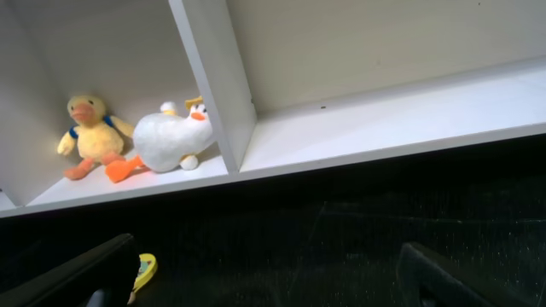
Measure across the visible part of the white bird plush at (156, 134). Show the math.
Real span: about 7.4 cm
Edge pixels: (153, 114), (162, 171)
Apparent span = sqrt((162 - 153)^2 + (171 - 114)^2) = 58 px
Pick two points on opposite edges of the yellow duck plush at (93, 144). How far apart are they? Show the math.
Real span: about 11.6 cm
Edge pixels: (87, 173), (103, 103)
Apparent span = sqrt((103 - 87)^2 + (173 - 103)^2) = 72 px
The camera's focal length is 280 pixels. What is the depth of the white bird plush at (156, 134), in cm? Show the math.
Distance from the camera = focal length * real span / apparent span = 280 * 7.4 / 58 = 35.7 cm
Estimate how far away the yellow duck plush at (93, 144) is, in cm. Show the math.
Distance from the camera = focal length * real span / apparent span = 280 * 11.6 / 72 = 45.1 cm
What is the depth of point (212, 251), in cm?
34.3
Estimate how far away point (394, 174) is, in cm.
39.1
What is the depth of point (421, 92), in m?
0.409
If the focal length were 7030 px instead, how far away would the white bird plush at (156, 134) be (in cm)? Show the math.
Distance from the camera = focal length * real span / apparent span = 7030 * 7.4 / 58 = 896.9 cm
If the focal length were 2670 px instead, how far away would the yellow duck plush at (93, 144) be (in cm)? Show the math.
Distance from the camera = focal length * real span / apparent span = 2670 * 11.6 / 72 = 430.2 cm
